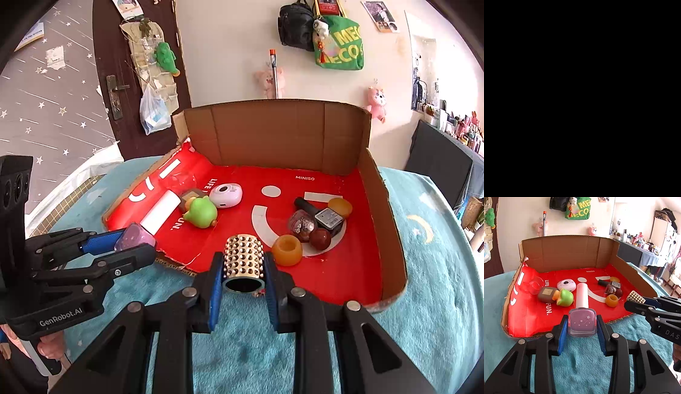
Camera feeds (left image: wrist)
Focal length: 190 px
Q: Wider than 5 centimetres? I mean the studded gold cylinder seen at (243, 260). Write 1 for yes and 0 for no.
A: 0
